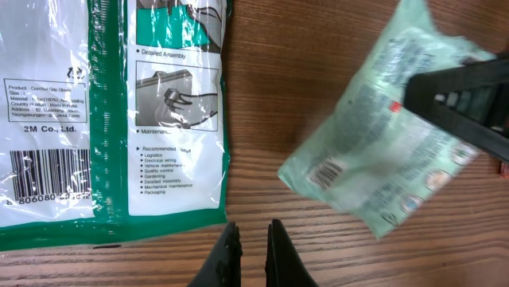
- Moving the wipes pack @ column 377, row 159 horizontally to reach the barcode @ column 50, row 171: right or left?
- Left
- Does forward motion of 13 centimetres put the gripper's fingertips on the near side of the point level with the barcode? Write 1 for yes and 0 for no.
- 0
